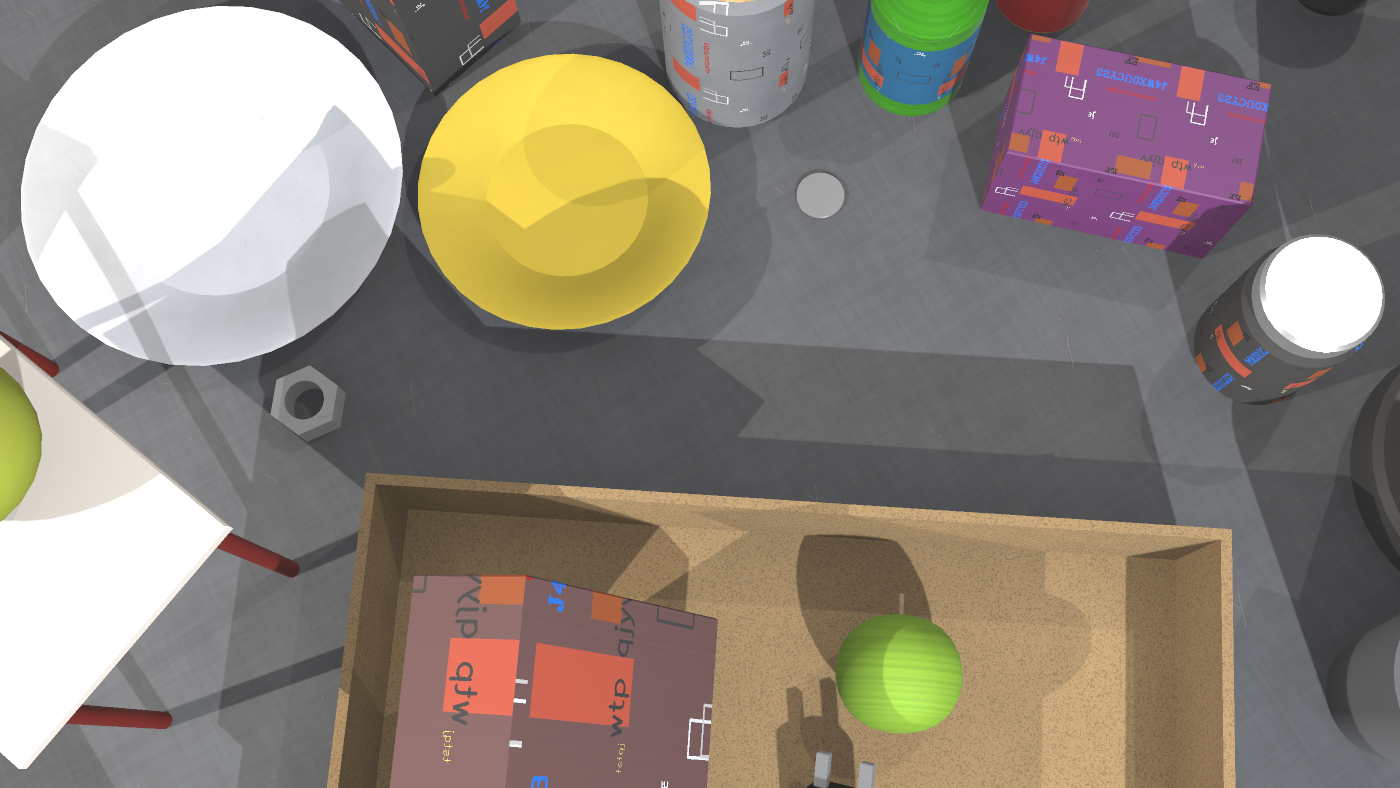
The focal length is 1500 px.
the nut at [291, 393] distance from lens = 77.6 centimeters
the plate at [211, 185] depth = 81.2 centimeters
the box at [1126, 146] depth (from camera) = 72.5 centimeters
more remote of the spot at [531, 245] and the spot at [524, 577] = the spot at [531, 245]
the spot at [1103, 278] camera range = 79.1 centimeters
